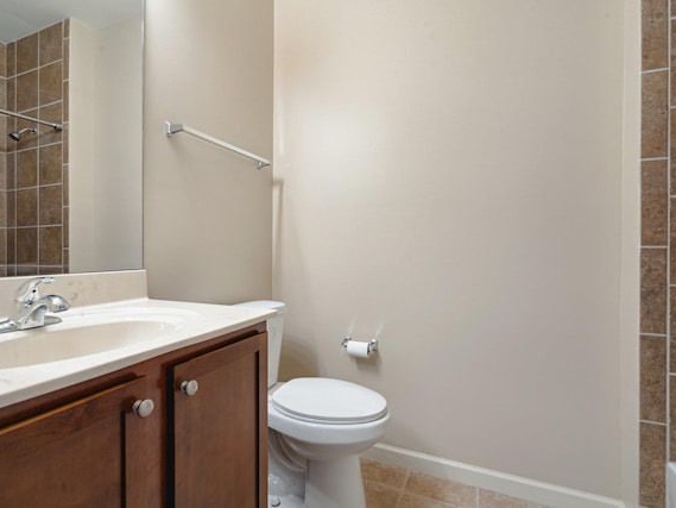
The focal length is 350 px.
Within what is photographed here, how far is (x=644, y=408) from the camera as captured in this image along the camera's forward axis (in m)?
1.28

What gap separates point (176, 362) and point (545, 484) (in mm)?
1544

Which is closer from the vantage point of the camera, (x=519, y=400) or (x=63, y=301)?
(x=63, y=301)

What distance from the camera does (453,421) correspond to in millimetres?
1568

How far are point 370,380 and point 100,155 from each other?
1450 millimetres

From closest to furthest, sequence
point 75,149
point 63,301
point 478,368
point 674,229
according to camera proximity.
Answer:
point 63,301 < point 75,149 < point 674,229 < point 478,368

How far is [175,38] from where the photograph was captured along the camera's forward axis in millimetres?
1320

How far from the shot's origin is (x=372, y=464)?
1.68 meters

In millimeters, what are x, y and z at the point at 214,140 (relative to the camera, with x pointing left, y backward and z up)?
(505, -1411, 460)

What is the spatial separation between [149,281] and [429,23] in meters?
1.61

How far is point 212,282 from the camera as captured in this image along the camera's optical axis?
1.50 metres

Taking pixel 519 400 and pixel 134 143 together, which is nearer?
pixel 134 143

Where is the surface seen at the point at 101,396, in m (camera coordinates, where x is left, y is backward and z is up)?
(0.36, -0.53, -0.22)

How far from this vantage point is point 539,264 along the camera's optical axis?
56.5 inches

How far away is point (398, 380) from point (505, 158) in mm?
1094

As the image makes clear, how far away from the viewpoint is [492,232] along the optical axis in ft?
4.93

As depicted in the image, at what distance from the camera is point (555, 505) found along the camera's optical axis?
4.59 ft

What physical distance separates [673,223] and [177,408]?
5.37 feet

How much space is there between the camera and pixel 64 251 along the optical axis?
0.99 meters

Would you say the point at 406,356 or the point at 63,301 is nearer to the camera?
the point at 63,301

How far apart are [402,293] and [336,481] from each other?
808 mm

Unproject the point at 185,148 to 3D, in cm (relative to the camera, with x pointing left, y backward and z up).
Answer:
(60, -135, 41)

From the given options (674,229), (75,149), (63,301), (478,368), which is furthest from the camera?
(478,368)
